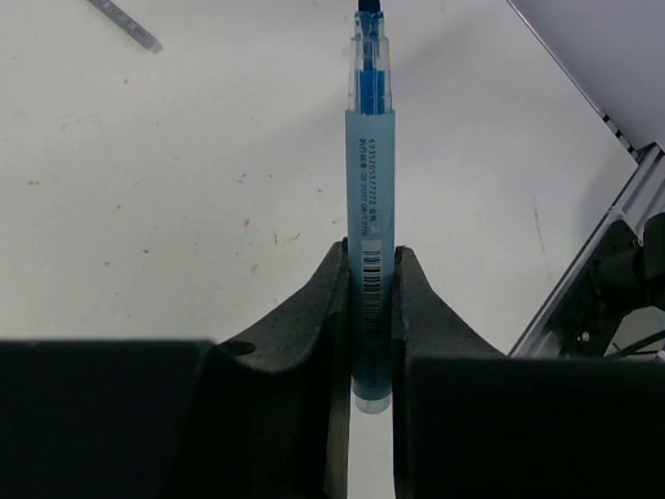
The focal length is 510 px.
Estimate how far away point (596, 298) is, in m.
0.56
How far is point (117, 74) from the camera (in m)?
0.41
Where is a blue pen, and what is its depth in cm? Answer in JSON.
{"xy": [370, 116], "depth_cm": 10.7}
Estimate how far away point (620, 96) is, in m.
0.74
